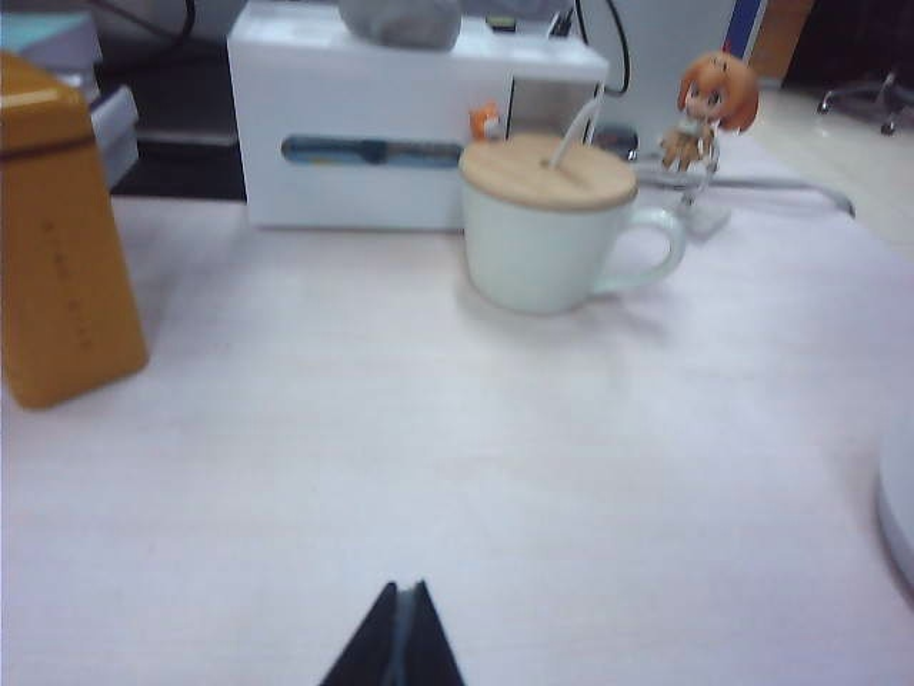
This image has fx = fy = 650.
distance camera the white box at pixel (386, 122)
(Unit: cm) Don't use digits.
Forty-one centimetres.
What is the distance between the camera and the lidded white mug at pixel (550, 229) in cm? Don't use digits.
Thirty-four centimetres.
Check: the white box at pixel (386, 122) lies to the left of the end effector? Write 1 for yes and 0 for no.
1
